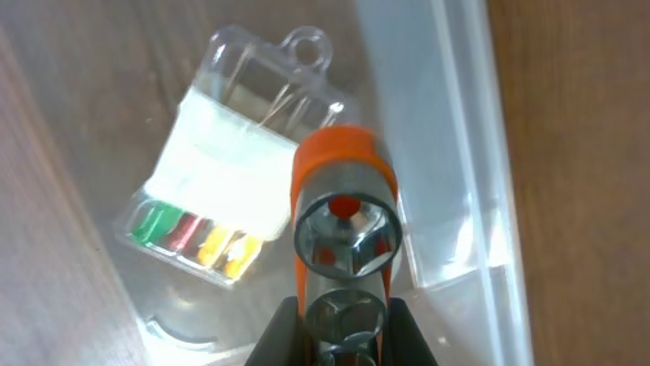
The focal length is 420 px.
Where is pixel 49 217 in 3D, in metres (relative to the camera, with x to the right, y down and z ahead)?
(-0.138, 0.017, 0.215)

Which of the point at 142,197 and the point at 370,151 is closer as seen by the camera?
the point at 370,151

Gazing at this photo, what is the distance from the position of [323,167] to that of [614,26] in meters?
0.237

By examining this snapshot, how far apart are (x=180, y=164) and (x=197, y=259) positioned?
7.5 cm

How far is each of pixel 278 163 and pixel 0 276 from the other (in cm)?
16.2

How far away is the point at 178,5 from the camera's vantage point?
19.4cm

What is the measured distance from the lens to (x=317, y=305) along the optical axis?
7.3cm

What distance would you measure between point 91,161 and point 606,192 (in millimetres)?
296

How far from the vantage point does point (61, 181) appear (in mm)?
210

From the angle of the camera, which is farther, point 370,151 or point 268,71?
point 268,71

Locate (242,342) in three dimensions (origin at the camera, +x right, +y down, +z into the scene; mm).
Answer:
(-48, 92, 250)

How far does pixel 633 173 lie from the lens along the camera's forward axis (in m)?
0.255

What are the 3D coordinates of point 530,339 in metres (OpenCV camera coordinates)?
(0.138, 0.105, 0.280)

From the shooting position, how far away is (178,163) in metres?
0.175

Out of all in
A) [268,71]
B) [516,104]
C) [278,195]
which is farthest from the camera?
[516,104]

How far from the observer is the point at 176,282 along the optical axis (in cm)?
23.4

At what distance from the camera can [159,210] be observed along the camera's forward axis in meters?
0.194

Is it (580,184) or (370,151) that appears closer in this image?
(370,151)

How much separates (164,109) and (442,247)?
0.564ft

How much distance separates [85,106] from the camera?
0.202 meters

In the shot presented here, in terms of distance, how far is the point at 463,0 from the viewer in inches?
8.24

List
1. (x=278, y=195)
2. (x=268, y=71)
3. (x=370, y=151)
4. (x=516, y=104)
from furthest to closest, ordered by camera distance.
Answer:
(x=516, y=104), (x=268, y=71), (x=278, y=195), (x=370, y=151)

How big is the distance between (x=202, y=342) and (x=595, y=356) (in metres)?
0.268
